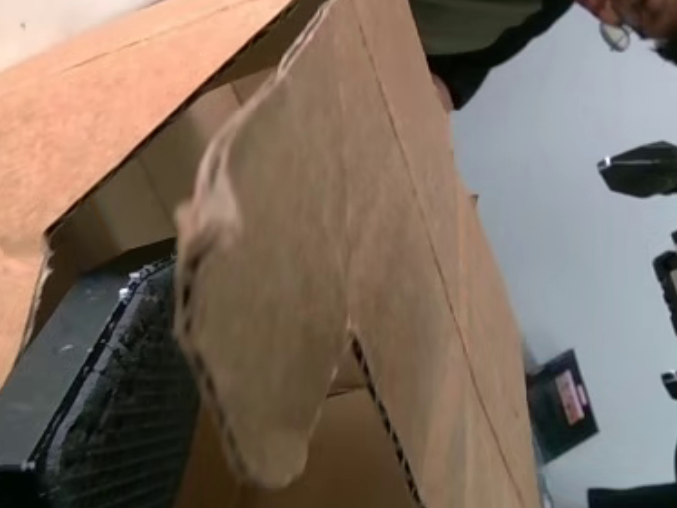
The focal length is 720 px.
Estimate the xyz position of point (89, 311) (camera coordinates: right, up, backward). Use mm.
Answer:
(-25, -6, -75)

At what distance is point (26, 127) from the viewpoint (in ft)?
0.301

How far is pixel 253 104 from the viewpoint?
2.60 inches

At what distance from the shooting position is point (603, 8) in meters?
0.894

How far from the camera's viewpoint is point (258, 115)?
66mm

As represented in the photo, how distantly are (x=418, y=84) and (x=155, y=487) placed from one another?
0.098m

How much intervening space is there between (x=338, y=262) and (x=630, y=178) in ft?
0.670

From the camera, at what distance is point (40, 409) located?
2.56 inches

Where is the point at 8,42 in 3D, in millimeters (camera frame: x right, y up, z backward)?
(-66, 43, -147)

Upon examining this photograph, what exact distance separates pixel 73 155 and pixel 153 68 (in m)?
0.015

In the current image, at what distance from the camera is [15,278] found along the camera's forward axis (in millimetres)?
73

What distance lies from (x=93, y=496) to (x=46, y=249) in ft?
0.079

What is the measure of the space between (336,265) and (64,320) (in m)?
0.028

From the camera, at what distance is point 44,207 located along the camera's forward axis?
0.078m

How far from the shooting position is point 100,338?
0.072m

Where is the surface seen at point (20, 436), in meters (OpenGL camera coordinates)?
(-0.026, -0.015, -0.063)

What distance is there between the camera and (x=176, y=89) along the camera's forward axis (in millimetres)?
84
